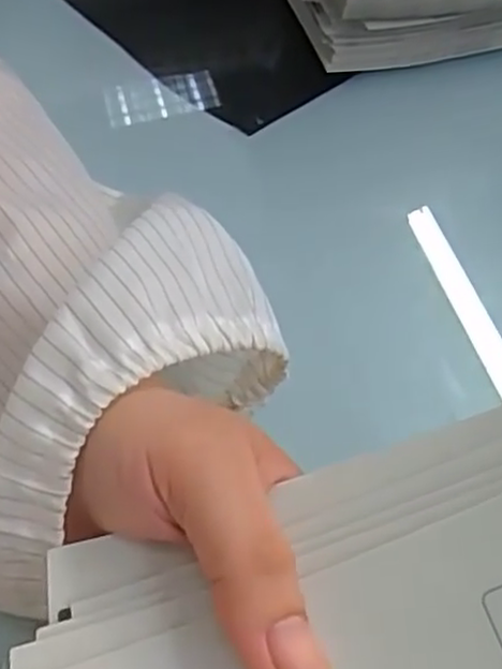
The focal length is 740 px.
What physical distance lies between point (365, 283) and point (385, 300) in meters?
0.018

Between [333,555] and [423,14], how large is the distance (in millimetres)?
282

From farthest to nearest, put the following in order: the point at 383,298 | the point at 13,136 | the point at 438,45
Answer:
the point at 383,298 → the point at 438,45 → the point at 13,136

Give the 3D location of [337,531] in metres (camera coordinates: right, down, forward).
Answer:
(0.021, 0.048, 0.184)

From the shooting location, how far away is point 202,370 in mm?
217

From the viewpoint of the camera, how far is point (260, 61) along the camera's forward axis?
0.520 metres

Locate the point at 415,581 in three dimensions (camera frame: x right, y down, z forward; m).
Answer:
(0.038, 0.056, 0.173)

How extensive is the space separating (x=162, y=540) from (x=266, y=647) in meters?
0.042

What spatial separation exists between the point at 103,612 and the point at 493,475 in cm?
10.1

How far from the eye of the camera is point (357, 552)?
18.0cm

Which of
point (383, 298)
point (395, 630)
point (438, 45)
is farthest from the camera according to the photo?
point (383, 298)

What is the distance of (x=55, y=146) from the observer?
29.9cm

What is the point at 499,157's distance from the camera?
1.457ft

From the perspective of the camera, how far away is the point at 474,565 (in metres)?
0.169

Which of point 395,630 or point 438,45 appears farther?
point 438,45

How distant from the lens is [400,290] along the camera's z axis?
484mm

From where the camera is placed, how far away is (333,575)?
0.179m

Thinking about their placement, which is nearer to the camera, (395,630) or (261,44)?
(395,630)

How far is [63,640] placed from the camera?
188 millimetres

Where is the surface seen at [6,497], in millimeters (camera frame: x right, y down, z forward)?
(-65, 43, 206)

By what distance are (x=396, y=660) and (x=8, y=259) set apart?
6.60 inches

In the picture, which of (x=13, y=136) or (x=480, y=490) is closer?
(x=480, y=490)
